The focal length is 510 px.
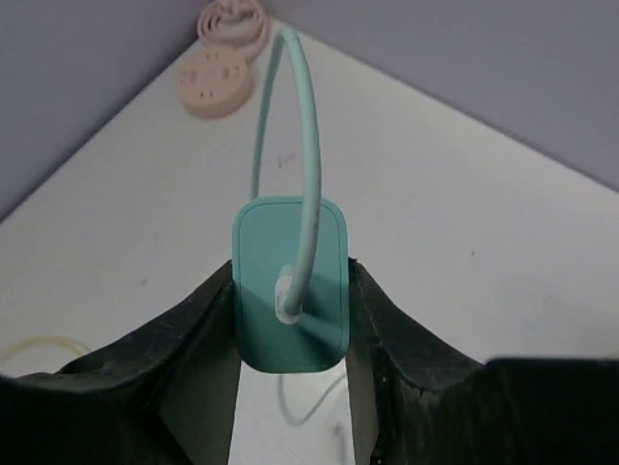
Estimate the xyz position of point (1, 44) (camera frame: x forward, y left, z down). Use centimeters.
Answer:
(54.9, 33.8, -20.6)

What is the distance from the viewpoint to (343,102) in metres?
0.632

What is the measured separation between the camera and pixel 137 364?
3.00 inches

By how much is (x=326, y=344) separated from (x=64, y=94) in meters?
0.637

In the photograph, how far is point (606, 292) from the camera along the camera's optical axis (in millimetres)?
490

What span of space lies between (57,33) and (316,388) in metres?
0.499

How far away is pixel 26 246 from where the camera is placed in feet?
2.046

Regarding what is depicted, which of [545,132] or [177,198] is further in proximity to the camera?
[177,198]

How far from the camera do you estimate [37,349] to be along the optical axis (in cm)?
56.6

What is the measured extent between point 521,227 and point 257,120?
13.25 inches

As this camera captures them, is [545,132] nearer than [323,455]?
No

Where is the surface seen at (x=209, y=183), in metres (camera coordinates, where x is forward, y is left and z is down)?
(0.618, 0.121, -0.060)

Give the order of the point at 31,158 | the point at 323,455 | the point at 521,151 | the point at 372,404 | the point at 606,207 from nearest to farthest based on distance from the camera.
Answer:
the point at 372,404 < the point at 323,455 < the point at 606,207 < the point at 521,151 < the point at 31,158

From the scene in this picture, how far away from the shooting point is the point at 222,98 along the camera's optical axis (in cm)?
64.1

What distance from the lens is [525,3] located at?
16.61 inches

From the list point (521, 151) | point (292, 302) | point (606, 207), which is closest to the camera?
point (292, 302)

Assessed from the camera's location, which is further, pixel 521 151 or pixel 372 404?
pixel 521 151

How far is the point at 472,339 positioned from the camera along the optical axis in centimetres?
49.3

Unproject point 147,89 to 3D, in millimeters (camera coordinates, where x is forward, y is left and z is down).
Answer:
(699, 224, -198)

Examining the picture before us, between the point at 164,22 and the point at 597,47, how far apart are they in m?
0.545

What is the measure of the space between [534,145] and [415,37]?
179mm

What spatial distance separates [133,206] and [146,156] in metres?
0.071

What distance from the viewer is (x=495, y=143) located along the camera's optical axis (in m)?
0.573
